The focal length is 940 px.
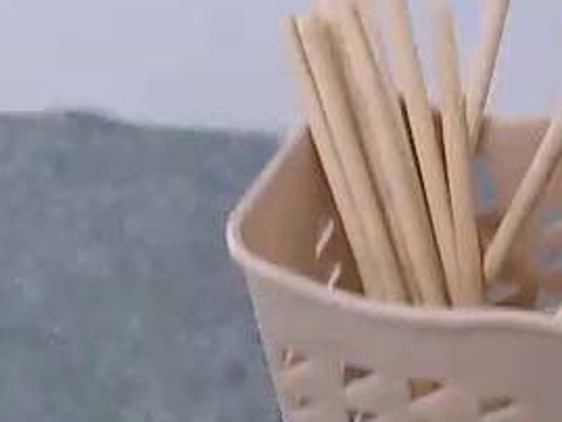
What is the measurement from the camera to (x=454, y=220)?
24.5cm

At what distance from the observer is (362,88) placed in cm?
23.3

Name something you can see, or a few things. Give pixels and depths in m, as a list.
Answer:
- basket (512, 416): 0.197 m
- wooden chopsticks (377, 166): 0.241 m

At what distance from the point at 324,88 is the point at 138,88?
1.121 ft

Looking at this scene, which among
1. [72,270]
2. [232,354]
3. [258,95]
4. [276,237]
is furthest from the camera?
[258,95]

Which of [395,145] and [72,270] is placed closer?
[395,145]

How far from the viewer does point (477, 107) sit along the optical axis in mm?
243

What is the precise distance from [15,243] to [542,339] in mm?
359

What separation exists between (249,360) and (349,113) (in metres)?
0.187

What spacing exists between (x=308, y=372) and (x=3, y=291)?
0.274m

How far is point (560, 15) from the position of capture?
44.6 centimetres

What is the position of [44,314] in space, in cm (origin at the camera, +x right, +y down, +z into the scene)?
(-10.7, 4.8, 44.0)

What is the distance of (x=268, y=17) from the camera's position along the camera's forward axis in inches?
19.71

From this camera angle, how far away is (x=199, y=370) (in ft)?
1.300

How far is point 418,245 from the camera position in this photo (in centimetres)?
24.4

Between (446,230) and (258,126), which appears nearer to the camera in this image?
(446,230)

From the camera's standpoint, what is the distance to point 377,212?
24.2 cm

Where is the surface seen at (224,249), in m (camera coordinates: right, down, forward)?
(-0.027, 0.019, 0.460)
